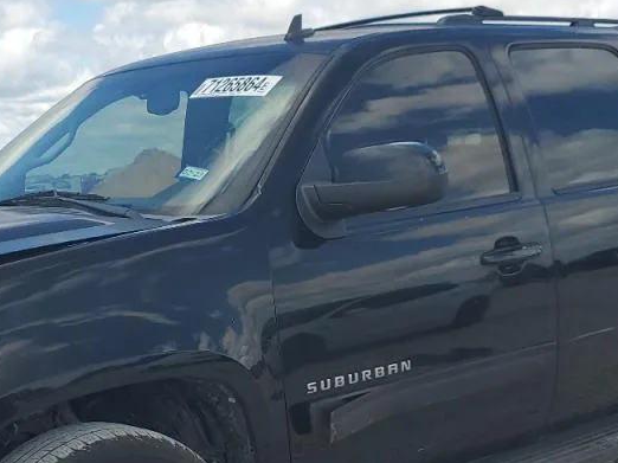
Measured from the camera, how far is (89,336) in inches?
114

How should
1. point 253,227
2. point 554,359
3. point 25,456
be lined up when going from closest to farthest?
point 25,456
point 253,227
point 554,359

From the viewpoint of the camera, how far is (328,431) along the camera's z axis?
11.2ft

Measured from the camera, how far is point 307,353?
3.35 m

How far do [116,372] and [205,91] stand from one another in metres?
1.32

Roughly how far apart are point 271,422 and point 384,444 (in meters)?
0.49

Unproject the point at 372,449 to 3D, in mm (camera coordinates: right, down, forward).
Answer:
(199, 683, 3556)

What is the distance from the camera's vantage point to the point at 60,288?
2.89 m

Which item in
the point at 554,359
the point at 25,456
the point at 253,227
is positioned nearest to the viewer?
the point at 25,456

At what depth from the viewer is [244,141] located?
3.59 meters

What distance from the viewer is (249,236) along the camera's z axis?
330 cm

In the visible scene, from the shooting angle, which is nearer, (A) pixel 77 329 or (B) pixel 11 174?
(A) pixel 77 329

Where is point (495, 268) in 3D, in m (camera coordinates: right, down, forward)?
(0.62, 0.13, 3.89)

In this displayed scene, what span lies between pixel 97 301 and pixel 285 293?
24.2 inches

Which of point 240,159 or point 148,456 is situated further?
point 240,159

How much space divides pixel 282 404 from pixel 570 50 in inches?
82.2

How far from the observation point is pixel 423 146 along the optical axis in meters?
3.52

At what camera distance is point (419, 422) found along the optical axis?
3.67 metres

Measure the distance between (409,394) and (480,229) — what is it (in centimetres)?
64

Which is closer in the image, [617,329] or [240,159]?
[240,159]

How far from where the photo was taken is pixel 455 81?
4111 millimetres

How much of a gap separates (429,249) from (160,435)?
1.17 m

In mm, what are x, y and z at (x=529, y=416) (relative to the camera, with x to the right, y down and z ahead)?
(787, 662, 4105)
